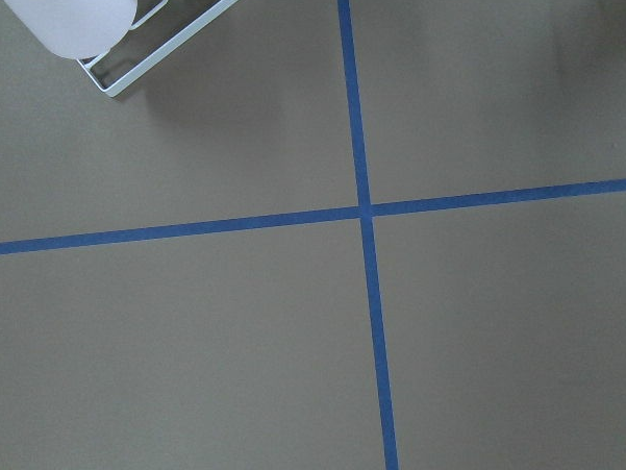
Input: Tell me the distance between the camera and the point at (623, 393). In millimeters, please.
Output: 380 millimeters
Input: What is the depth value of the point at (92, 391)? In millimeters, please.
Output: 400 millimeters
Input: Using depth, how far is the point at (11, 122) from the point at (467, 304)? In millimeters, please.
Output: 412 millimeters
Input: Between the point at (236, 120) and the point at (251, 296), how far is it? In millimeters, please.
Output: 147 millimeters
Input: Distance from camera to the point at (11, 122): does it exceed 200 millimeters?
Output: yep
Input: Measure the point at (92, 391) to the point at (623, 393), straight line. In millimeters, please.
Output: 428 millimeters
